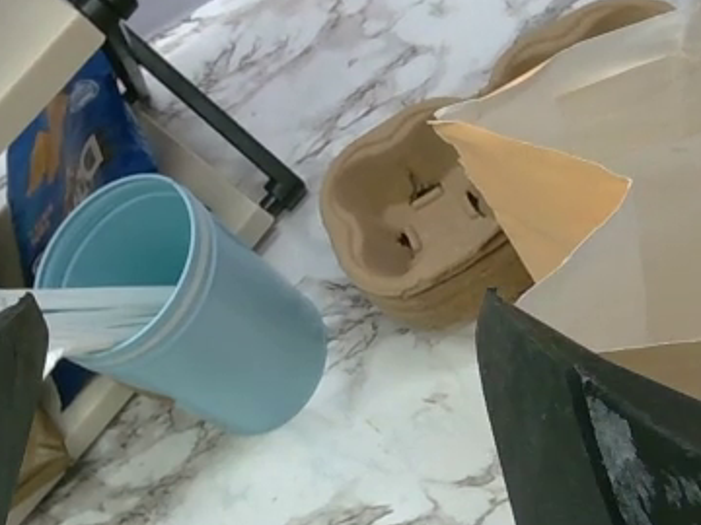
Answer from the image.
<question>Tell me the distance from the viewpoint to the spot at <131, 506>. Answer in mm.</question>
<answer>~510 millimetres</answer>
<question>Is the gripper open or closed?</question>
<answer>open</answer>
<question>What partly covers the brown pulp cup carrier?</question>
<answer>a torn sheet of paper or paper bag</answer>
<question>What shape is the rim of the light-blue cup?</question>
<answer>round</answer>
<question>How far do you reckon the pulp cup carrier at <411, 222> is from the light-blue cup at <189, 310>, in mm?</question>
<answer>~143 millimetres</answer>
